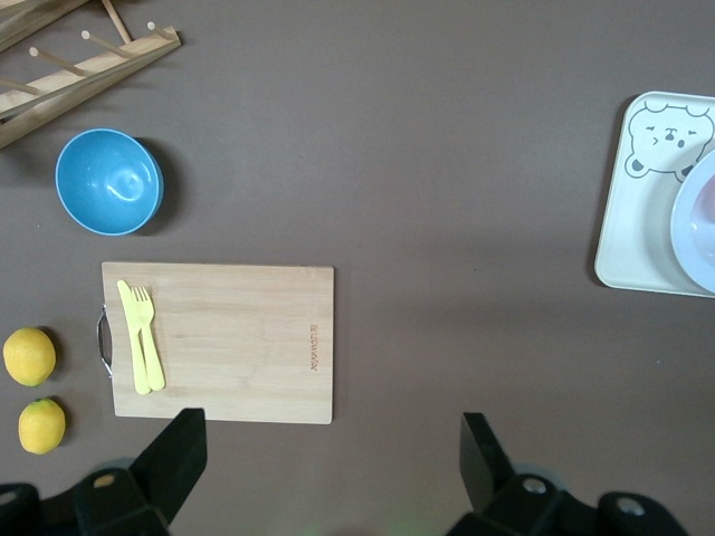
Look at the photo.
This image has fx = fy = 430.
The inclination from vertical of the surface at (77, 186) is 43 deg.
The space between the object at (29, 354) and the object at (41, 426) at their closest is 35 millimeters.
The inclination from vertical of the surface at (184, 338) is 89 deg.
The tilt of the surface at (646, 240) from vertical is 89 deg.
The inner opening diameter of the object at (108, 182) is 121 millimeters.
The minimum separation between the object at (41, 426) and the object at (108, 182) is 277 millimeters.
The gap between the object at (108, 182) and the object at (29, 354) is 179 millimeters.
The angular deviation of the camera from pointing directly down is 10 deg.
